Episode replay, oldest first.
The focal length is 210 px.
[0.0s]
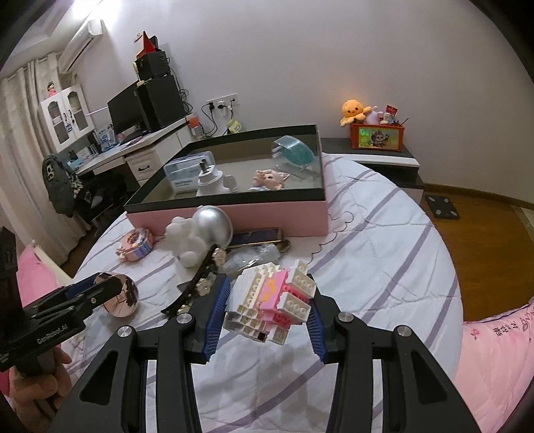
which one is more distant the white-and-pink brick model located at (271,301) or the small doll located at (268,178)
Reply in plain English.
The small doll, by depth.
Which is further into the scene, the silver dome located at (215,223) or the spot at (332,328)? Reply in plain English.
The silver dome located at (215,223).
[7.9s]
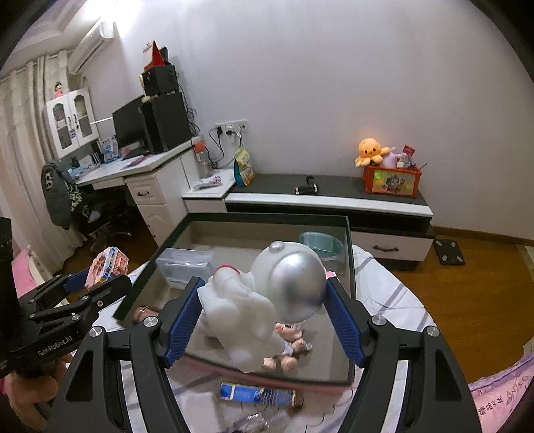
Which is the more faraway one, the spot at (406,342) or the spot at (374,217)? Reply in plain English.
The spot at (374,217) lies farther out.
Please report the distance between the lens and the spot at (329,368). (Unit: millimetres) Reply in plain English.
The spot at (329,368) sits about 174 mm away.
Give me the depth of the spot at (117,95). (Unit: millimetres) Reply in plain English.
1263 mm.
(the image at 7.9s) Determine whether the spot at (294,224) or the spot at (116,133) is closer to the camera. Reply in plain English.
Looks like the spot at (294,224).
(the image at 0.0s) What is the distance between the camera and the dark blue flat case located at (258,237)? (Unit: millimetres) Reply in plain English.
It's roughly 219 mm from the lens.
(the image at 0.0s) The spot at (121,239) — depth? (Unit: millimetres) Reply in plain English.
Estimated at 292 mm.
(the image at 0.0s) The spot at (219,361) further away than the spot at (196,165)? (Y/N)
N
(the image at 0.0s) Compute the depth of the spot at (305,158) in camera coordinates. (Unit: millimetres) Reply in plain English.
Depth: 296 mm.
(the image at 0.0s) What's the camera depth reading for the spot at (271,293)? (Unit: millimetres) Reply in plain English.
90 mm from the camera.
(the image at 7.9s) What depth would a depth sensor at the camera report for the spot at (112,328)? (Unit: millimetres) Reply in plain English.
Estimated at 233 mm.
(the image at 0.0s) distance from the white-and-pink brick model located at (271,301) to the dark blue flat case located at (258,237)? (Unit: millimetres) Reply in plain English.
About 133 mm.
